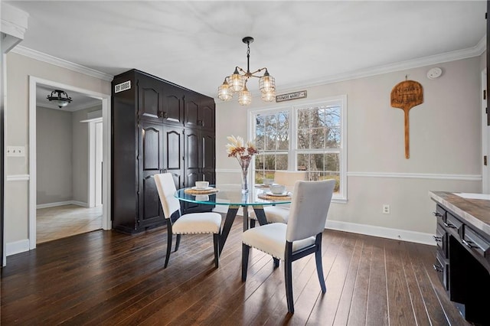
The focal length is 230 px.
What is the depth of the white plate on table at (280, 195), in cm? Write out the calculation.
Edge pixels: (266, 194), (291, 193)
Physical span ≈ 24.6 cm
Apparent span = √((291 − 266)² + (194 − 193)²) = 25 px
Depth = focal length × physical span / apparent span = 230 × 24.6 / 25 = 226.3 cm
